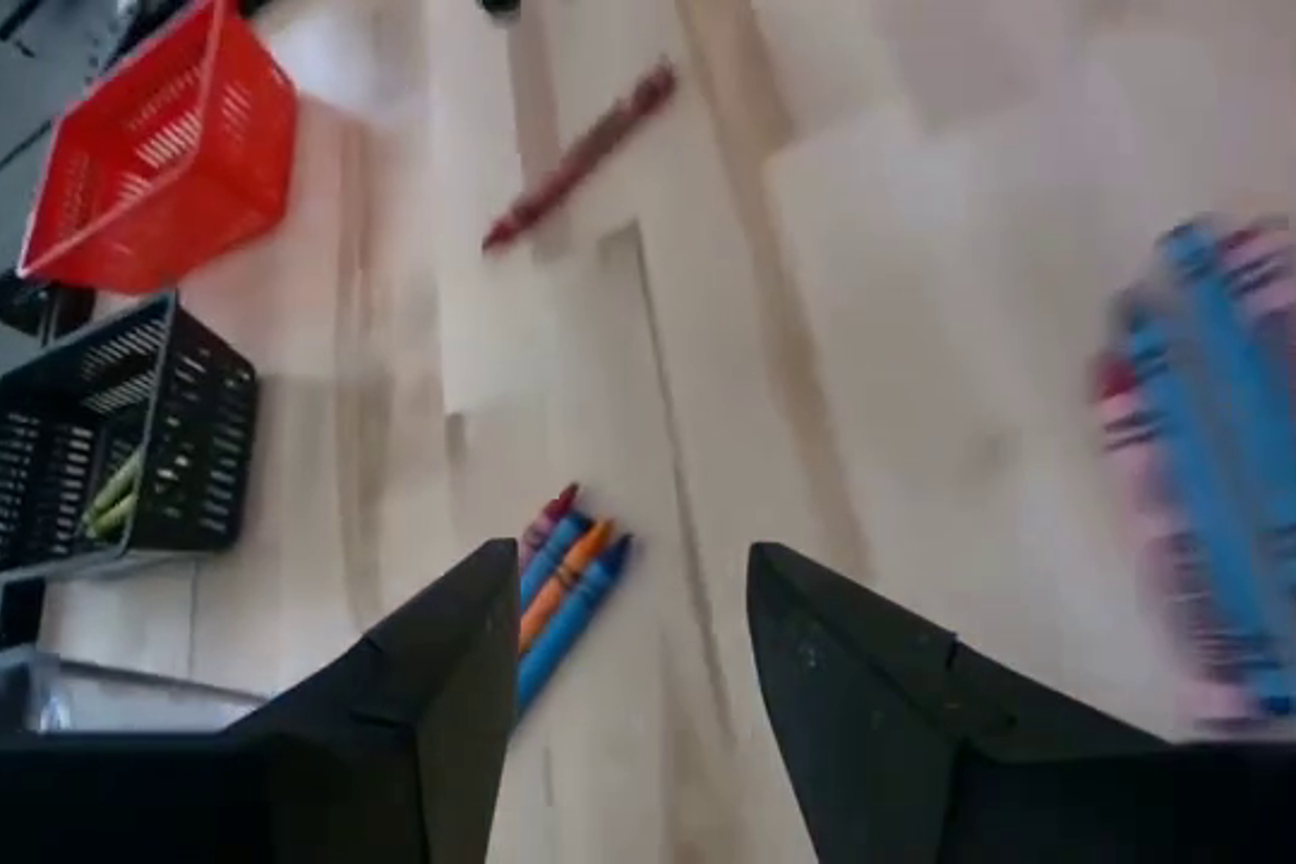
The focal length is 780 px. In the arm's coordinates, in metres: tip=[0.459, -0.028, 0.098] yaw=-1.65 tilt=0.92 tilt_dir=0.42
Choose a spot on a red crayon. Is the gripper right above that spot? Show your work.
Red crayon: pixel (555, 507)
Spot straight below the gripper: (834, 664)
Error right in the picture ≈ -0.074 m
Error up in the picture ≈ 0.051 m
Picture right, in the arm's axes = (cos(yaw), sin(yaw)) = (cos(-1.65), sin(-1.65)) = (-0.079, -0.997)
Picture up, in the arm's axes = (-sin(yaw), cos(yaw)) = (0.997, -0.079)
Move = error right · picture right + error up · picture up = -0.074 · (-0.079, -0.997) + 0.051 · (0.997, -0.079) = (0.057, 0.070) m
Target = tip + move = (0.459, -0.028) + (0.057, 0.070) = (0.516, 0.042) m
Distance to move = √(0.057² + 0.070²) = 0.090 m
Lined up (within 0.02 m)? 0.090 ≥ 0.02, so no
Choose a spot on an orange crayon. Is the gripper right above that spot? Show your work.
Orange crayon: pixel (589, 548)
Spot straight below the gripper: (834, 664)
Error right in the picture ≈ -0.064 m
Error up in the picture ≈ 0.037 m
Picture right, in the arm's axes = (cos(yaw), sin(yaw)) = (cos(-1.65), sin(-1.65)) = (-0.079, -0.997)
Picture up, in the arm's axes = (-sin(yaw), cos(yaw)) = (0.997, -0.079)
Move = error right · picture right + error up · picture up = -0.064 · (-0.079, -0.997) + 0.037 · (0.997, -0.079) = (0.042, 0.061) m
Target = tip + move = (0.459, -0.028) + (0.042, 0.061) = (0.501, 0.033) m
Distance to move = √(0.042² + 0.061²) = 0.074 m
Lined up (within 0.02 m)? 0.074 ≥ 0.02, so no
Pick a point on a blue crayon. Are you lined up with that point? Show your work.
Blue crayon: pixel (567, 625)
Spot straight below the gripper: (834, 664)
Error right in the picture ≈ -0.073 m
Error up in the picture ≈ 0.016 m
Picture right, in the arm's axes = (cos(yaw), sin(yaw)) = (cos(-1.65), sin(-1.65)) = (-0.079, -0.997)
Picture up, in the arm's axes = (-sin(yaw), cos(yaw)) = (0.997, -0.079)
Move = error right · picture right + error up · picture up = -0.073 · (-0.079, -0.997) + 0.016 · (0.997, -0.079) = (0.022, 0.072) m
Target = tip + move = (0.459, -0.028) + (0.022, 0.072) = (0.481, 0.044) m
Distance to move = √(0.022² + 0.072²) = 0.075 m
Lined up (within 0.02 m)? 0.075 ≥ 0.02, so no
